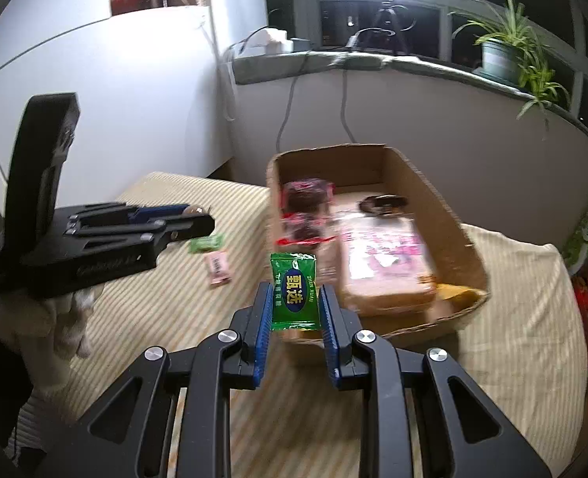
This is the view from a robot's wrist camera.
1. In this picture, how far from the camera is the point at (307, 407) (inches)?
Roughly 6.0 in from the viewpoint.
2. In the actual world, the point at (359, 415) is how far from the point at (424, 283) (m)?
My estimate is 0.115 m.
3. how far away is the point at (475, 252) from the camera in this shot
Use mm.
Maybe 164 mm.
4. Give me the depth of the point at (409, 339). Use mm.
Depth: 145 mm.
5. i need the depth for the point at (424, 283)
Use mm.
Approximately 167 mm.
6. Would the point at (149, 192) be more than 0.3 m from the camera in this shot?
yes
